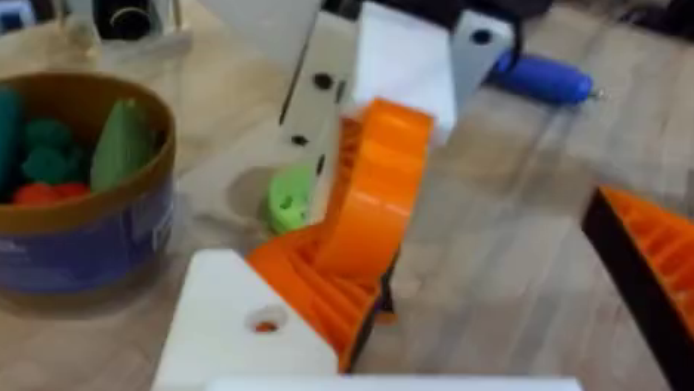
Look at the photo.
Range to the bucket at (45, 234), in centimeters?
25.6
the depth at pixel (39, 314), in centimeters?
31.5
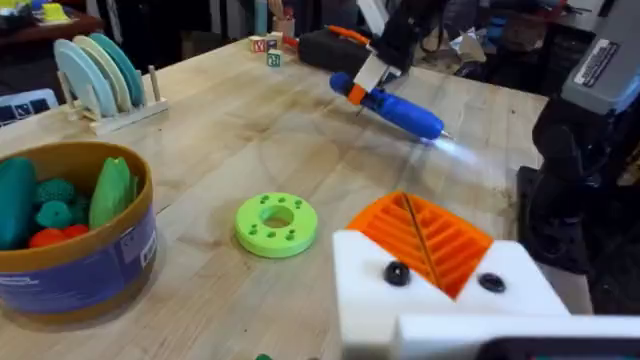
Range to the bright green disc at (275, 222), in centimeters?
40.7
the depth at pixel (144, 181), in centimeters?
30.8
